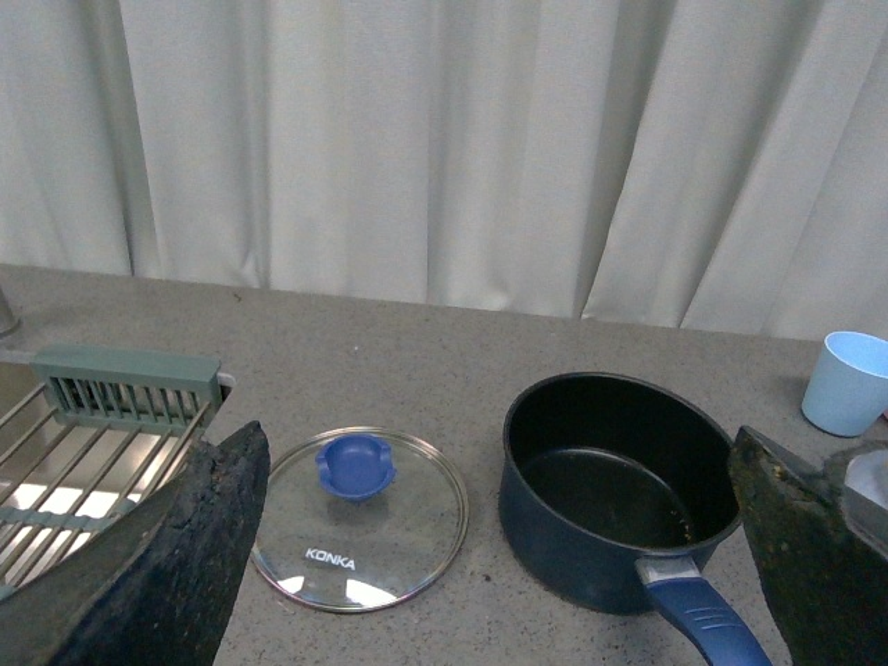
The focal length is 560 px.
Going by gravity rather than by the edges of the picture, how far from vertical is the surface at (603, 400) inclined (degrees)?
1 degree
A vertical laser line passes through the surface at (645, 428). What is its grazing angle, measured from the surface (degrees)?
1 degree
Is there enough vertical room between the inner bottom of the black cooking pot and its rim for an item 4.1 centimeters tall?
yes
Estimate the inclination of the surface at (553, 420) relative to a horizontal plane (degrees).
87 degrees
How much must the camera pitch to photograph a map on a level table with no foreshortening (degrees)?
58 degrees
